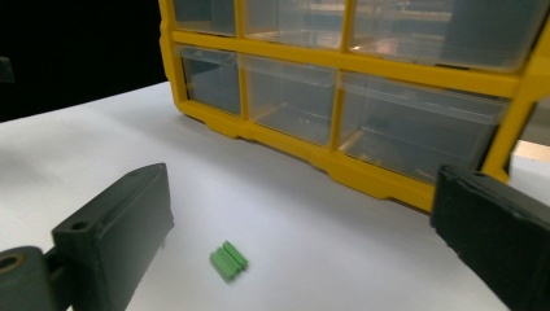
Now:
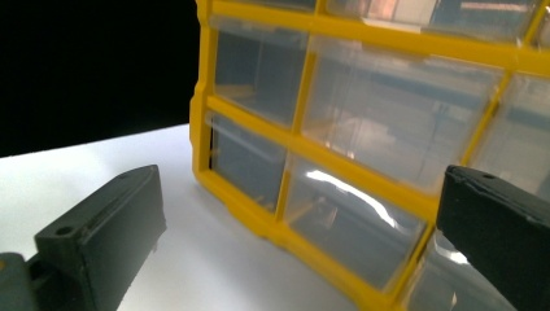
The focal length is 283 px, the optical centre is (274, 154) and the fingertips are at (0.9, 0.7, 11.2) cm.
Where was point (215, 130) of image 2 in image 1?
[184, 59]
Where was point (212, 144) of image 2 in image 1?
[186, 79]
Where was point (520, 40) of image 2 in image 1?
out of view
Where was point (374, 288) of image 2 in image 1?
[320, 144]
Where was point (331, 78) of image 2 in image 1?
out of view
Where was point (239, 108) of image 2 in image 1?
[196, 32]
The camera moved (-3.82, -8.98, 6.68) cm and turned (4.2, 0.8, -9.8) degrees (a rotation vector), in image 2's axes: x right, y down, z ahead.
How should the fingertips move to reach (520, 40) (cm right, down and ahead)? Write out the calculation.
In image 1: out of view, so can't triangulate
Depth by eye ≈ 13.7 cm
Right of the camera = (x - centre x) * depth / focal length = (520 - 274) * 13.7 / 283 = 11.9 cm
Down from the camera = (y - centre y) * depth / focal length = (40 - 154) * 13.7 / 283 = -5.5 cm
From the fingertips = (right, down, depth) - fingertips = (11.9, -5.5, 13.7) - (0.9, 0.7, 11.2) = (11.0, -6.2, 2.5) cm
If I closed now, would that point be between the fingertips? no
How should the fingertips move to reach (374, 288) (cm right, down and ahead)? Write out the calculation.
In image 1: (320, 144)
Lens distortion: small
With the camera's turn undone = (320, 144) rotated by (-4.2, -0.8, 9.8) degrees = (315, 172)
Shift in y = 172 - 288 = -116 px
Pixels from centre = 172 - 154 = 18 px
Depth = (focal length * move down - pixels from centre * move ahead) / shift = (283 * (-8.98) - 18 * 6.68) / (-116) = (-2541.34 - 120.24) / (-116) = -2661.58 / (-116) = 22.9 cm
Right of the camera = (x - centre x) * depth / focal length = (374 - 274) * 22.9 / 283 = 8.1 cm
Down from the camera = (y - centre y) * depth / focal length = (288 - 154) * 22.9 / 283 = 10.8 cm
From the fingertips = (right, down, depth) - fingertips = (8.1, 10.8, 22.9) - (0.9, 0.7, 11.2) = (7.2, 10.1, 11.7) cm
If I closed now, would that point be between the fingertips? no
